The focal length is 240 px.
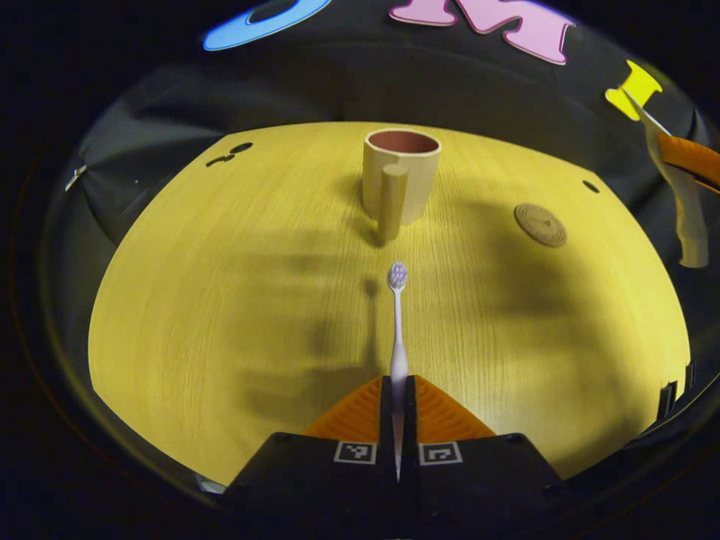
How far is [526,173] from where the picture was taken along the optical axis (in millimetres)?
360

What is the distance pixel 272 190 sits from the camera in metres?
0.32

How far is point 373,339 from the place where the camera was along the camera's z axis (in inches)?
7.59

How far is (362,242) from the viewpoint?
25.4 cm

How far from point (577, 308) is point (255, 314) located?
0.35 m

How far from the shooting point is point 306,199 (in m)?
0.30

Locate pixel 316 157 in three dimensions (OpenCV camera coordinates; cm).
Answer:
(-8.2, -21.7, 36.9)

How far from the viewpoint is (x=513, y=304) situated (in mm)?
204

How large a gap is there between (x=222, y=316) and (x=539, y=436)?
331 millimetres

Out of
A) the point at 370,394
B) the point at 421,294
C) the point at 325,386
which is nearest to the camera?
the point at 370,394

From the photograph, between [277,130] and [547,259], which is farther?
[277,130]

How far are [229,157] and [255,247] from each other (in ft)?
1.08

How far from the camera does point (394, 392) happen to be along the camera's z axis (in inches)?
4.81

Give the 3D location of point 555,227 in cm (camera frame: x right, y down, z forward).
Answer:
(28.9, -7.7, 26.9)

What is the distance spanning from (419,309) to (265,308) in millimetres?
142

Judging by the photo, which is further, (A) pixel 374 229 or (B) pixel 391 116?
(B) pixel 391 116

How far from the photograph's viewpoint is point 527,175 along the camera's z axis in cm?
35.8
